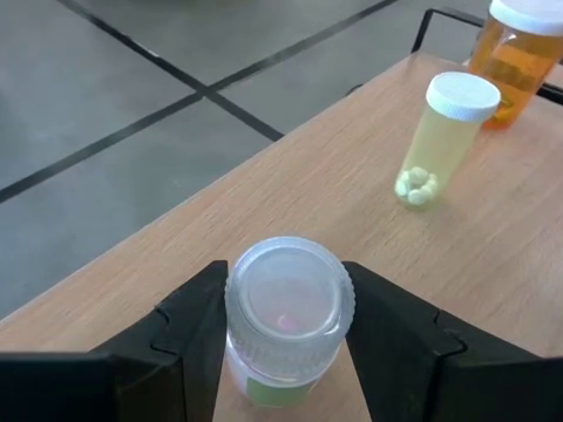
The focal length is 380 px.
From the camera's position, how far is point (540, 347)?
0.146m

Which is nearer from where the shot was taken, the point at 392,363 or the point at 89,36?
the point at 392,363

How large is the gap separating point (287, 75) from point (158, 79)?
697 mm

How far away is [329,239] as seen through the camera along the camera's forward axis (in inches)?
6.79

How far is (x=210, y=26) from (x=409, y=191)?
2573 millimetres

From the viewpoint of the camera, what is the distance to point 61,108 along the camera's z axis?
179.8 cm

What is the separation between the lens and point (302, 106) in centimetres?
190.4

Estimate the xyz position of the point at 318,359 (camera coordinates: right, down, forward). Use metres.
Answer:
(0.009, 0.037, 0.096)

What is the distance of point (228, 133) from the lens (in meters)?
1.735

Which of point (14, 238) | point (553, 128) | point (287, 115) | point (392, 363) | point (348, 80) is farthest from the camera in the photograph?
point (348, 80)

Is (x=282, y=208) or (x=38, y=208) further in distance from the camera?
(x=38, y=208)

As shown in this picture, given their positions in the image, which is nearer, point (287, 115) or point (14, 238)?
point (14, 238)

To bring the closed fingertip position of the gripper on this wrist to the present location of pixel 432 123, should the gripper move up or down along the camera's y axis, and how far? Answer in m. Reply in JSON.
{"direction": "up", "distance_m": 0.057}

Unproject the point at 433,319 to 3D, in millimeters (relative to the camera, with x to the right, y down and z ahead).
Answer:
(28, 20, 73)

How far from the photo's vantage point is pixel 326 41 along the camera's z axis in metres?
2.354

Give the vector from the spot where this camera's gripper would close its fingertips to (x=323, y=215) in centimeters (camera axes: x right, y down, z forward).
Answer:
(1.7, -1.8, 7.2)

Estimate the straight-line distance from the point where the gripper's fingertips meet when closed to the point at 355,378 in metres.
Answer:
0.052

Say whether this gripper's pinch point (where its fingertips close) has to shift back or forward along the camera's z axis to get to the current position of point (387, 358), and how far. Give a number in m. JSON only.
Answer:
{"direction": "back", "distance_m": 0.033}

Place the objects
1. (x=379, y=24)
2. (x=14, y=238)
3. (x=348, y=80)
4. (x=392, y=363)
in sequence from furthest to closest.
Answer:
(x=379, y=24) > (x=348, y=80) > (x=14, y=238) > (x=392, y=363)

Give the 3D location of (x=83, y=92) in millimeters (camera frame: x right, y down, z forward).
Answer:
(-1023, -617, 1894)

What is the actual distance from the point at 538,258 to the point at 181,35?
2.526 meters

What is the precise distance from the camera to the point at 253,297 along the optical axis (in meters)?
0.094

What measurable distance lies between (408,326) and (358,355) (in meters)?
0.026

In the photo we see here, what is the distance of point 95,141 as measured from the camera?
165.3cm

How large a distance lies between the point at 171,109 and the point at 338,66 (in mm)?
970

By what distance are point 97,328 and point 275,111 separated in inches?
71.09

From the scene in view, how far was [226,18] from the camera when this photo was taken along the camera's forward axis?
2.500m
